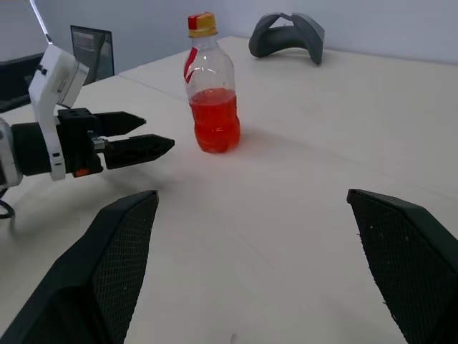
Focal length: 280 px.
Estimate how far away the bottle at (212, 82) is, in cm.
32.6
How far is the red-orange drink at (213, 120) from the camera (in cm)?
34.8
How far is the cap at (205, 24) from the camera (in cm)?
28.0
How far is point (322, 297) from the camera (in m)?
0.20
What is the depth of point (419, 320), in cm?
6.6
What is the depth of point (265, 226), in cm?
26.1
